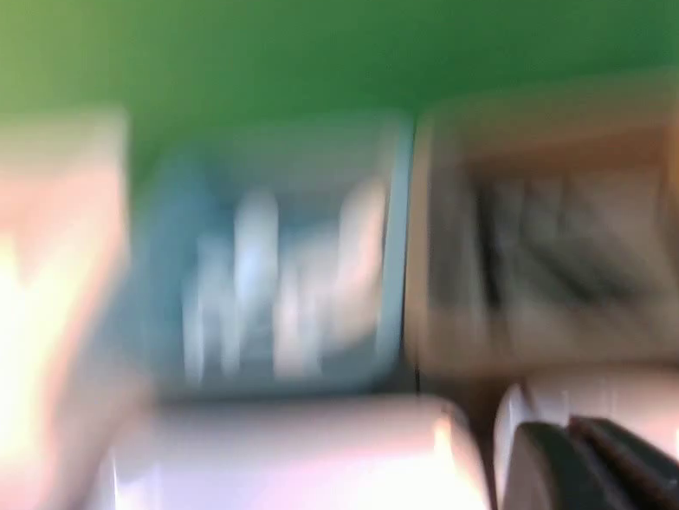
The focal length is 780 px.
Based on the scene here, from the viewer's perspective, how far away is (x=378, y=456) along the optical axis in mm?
502

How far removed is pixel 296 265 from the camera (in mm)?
723

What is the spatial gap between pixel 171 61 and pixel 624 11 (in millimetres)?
354

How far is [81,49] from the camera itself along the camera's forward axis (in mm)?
646

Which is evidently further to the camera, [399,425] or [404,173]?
[404,173]

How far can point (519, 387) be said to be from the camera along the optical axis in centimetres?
47.5

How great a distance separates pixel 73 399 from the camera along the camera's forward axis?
56.0 centimetres

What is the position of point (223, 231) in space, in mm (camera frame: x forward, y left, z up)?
(752, 112, 23)

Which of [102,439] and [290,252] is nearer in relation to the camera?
[102,439]

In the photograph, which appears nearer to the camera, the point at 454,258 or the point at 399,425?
the point at 399,425

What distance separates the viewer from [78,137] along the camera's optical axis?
69.4 centimetres

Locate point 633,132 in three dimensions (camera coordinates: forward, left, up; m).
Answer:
(0.654, -0.234, 0.098)

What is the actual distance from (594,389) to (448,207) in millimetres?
259

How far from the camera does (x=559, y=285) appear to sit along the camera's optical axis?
25.68 inches

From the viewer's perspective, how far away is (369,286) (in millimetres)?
666

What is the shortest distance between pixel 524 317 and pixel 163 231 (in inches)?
12.38

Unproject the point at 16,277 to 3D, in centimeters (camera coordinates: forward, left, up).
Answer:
(75.7, 32.0, -2.2)

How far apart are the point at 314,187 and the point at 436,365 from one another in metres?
0.279

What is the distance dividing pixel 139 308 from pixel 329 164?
21.1 centimetres

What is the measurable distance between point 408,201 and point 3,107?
36.6cm

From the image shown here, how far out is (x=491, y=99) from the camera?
0.657 meters
